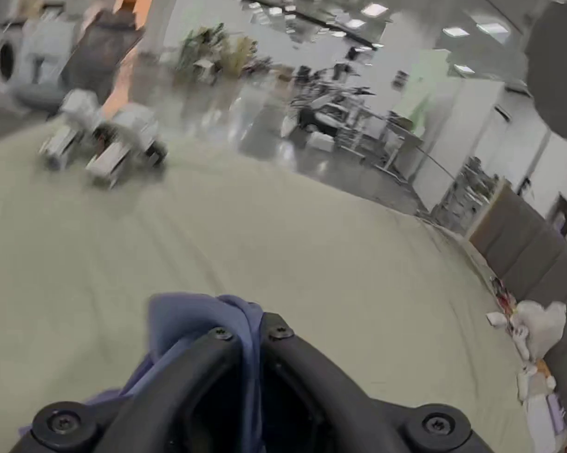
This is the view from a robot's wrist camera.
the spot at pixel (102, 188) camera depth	0.531 metres
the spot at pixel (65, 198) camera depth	0.453 metres
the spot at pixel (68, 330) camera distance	0.273 metres
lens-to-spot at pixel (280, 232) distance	0.679 metres
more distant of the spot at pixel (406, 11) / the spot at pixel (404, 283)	The spot at pixel (406, 11)
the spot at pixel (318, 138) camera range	3.353 metres
